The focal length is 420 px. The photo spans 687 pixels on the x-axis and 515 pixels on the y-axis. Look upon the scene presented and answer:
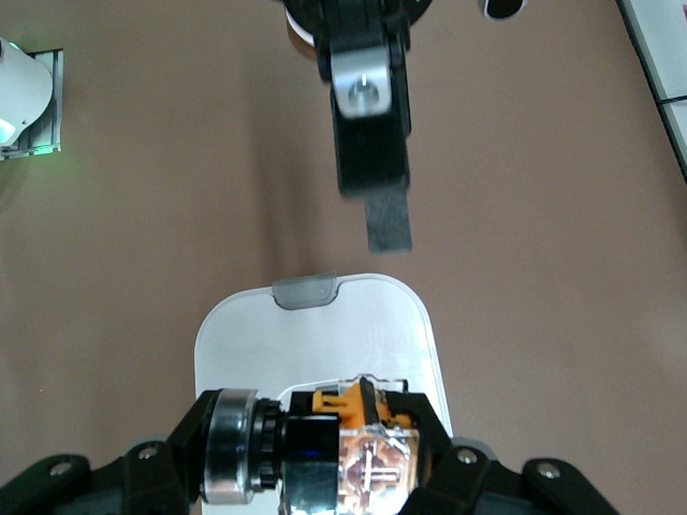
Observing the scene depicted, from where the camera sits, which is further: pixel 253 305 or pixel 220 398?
pixel 253 305

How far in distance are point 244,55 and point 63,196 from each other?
36.6 cm

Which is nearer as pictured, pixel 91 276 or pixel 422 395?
pixel 422 395

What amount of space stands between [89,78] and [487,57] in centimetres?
66.1

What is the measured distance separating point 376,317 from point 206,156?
1.311 feet

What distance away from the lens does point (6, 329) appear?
1.942 feet

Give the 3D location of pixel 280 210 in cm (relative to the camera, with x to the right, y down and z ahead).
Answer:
(-9.7, -7.2, 61.6)

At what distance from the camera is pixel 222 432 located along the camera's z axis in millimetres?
120

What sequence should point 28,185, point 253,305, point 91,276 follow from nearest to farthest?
point 253,305 < point 91,276 < point 28,185

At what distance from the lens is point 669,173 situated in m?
0.603

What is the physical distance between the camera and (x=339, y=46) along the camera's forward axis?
195mm

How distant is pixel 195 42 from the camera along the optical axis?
699 millimetres

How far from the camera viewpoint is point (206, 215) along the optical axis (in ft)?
2.035

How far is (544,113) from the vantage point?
63.7cm

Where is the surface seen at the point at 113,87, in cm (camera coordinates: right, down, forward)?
(-38.8, -28.6, 68.5)

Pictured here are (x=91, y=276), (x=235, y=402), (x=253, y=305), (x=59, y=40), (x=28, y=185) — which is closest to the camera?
(x=235, y=402)

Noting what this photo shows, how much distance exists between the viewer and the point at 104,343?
580 millimetres

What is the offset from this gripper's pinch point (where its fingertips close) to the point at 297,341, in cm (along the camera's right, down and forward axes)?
(-3.7, 2.3, 25.1)

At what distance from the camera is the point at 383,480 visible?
9.4 centimetres

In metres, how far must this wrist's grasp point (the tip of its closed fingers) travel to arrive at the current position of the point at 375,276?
0.273

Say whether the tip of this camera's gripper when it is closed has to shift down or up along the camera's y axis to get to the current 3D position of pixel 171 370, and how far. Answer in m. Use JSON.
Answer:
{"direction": "down", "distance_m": 0.093}

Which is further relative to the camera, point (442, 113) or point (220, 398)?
point (442, 113)

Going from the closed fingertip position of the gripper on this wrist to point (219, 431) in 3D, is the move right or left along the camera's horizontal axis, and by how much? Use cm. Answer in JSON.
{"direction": "left", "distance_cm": 2.6}

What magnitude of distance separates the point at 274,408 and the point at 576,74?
73.0cm

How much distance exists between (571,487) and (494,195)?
1.829 feet

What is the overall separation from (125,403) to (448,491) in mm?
580

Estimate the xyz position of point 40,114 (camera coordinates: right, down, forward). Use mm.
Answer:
(-494, -234, 664)
